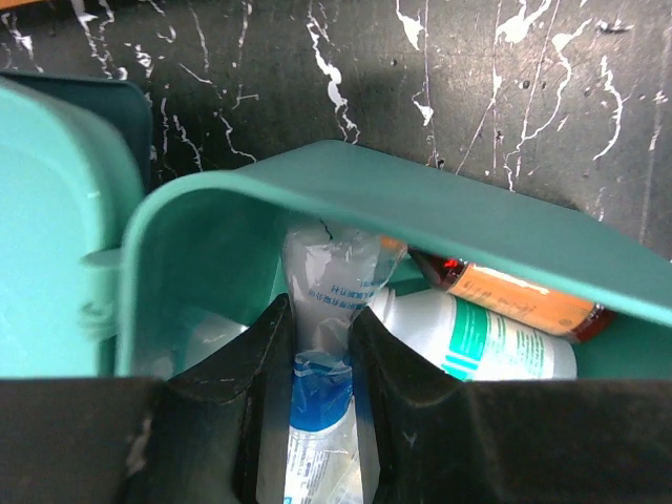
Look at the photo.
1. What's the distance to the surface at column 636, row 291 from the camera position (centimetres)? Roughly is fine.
7 cm
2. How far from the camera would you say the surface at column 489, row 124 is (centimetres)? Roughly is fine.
18 cm
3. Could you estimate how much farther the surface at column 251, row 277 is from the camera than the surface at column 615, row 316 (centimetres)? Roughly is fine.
4 cm
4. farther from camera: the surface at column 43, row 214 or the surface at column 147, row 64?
the surface at column 147, row 64
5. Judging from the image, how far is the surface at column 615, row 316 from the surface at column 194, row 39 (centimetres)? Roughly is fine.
21 cm
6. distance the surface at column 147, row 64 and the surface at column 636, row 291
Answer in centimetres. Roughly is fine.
21 cm
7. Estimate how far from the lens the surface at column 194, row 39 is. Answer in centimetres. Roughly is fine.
19 cm
